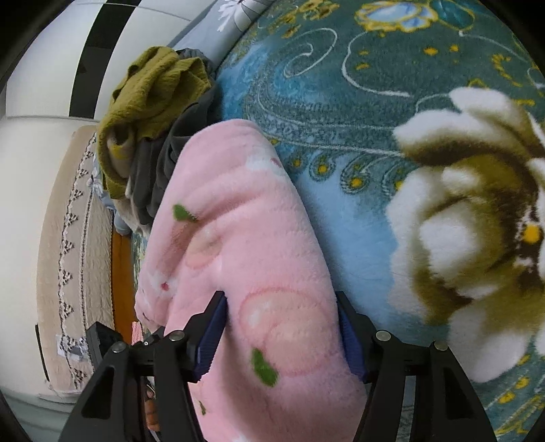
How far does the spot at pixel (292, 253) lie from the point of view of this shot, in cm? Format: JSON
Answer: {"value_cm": 10.7}
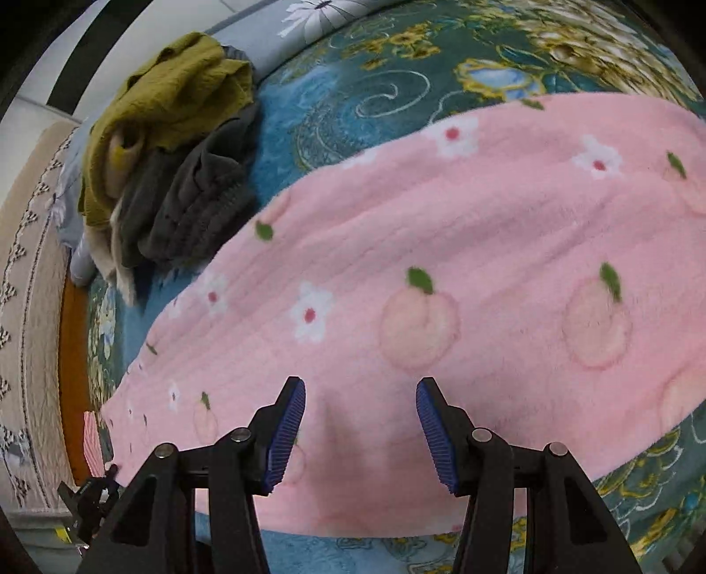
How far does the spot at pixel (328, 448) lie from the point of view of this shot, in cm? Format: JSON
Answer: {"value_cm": 14.3}
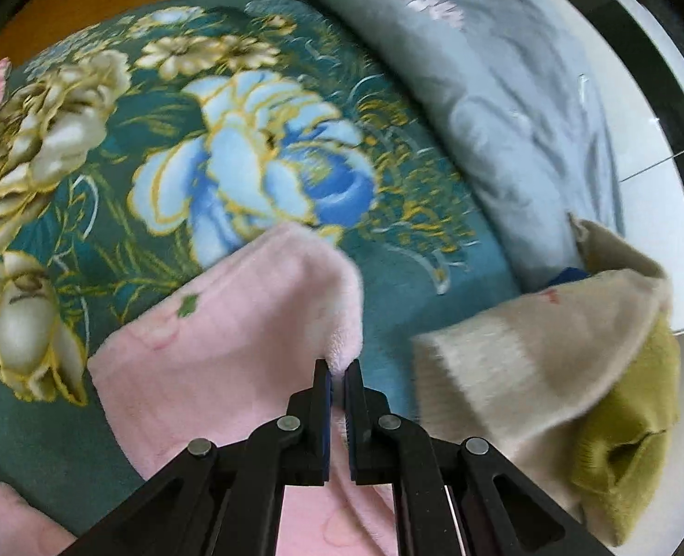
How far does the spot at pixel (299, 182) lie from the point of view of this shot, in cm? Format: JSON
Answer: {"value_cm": 19.0}
